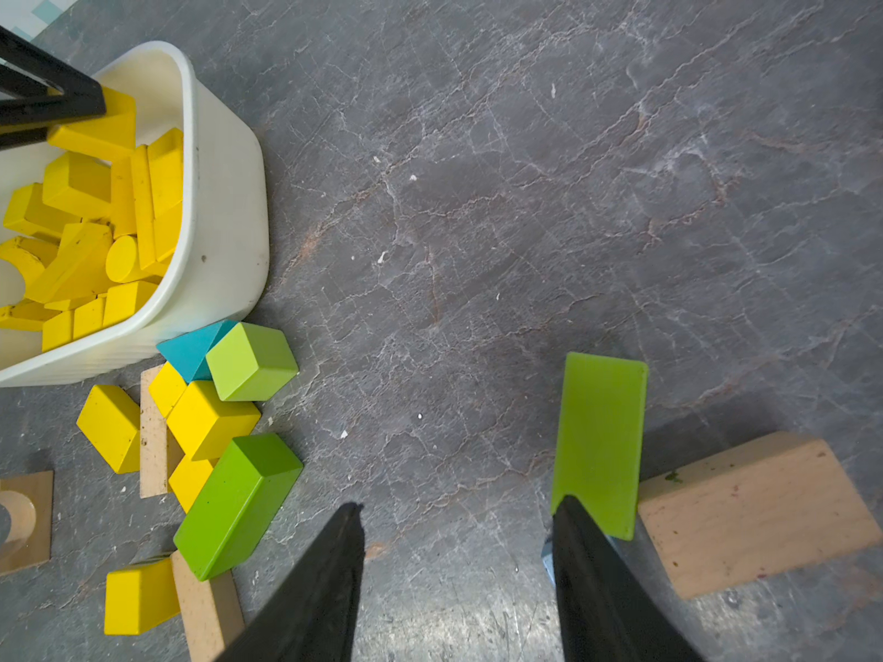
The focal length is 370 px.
Prompt: Going to the green block @ column 604, row 387 and then back again, does the gripper move rightward first, in the camera's view?
A) no
B) yes
Response: B) yes

Prompt: In standard image coordinates, is the x value of the teal block @ column 184, row 350 greater than half the image width?
A) yes
B) no
Response: B) no

Prompt: Would a student be correct in claiming the camera is closer to the outer yellow cube @ column 107, row 421 than to the green block @ column 604, row 387?
A) yes
B) no
Response: B) no

Prompt: If a finger tracing straight across the picture must touch the green block @ column 604, row 387 before the outer yellow cube @ column 107, row 421, does it start from the right or left?
A) left
B) right
Response: B) right

Prompt: Cutting a taut straight cable from the camera to each object, which object, the green block @ column 604, row 387 or the teal block @ column 184, row 350, gets the longer cable?
A) the green block
B) the teal block
Response: B) the teal block

Prompt: If the wrist turned the camera away from the outer yellow cube @ column 107, row 421, would it be turning right or left?
A) right
B) left
Response: A) right

